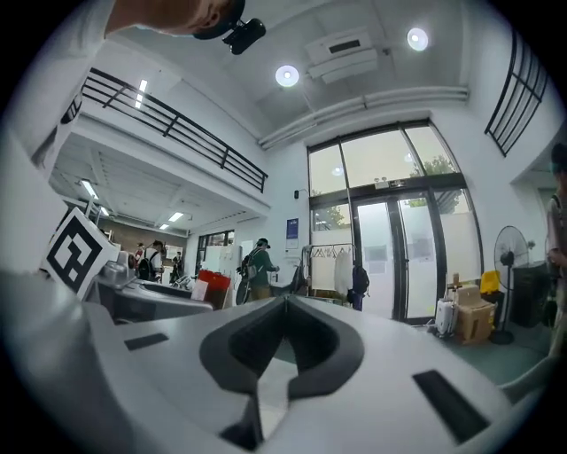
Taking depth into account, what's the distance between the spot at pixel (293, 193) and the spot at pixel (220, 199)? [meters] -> 1.66 meters
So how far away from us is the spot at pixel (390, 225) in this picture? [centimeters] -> 215 centimeters
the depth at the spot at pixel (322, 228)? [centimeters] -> 286 centimeters
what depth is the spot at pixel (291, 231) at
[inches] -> 115 inches
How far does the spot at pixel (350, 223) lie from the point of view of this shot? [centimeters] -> 256 centimeters
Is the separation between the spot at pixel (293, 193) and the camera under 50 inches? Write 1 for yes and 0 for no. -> 0
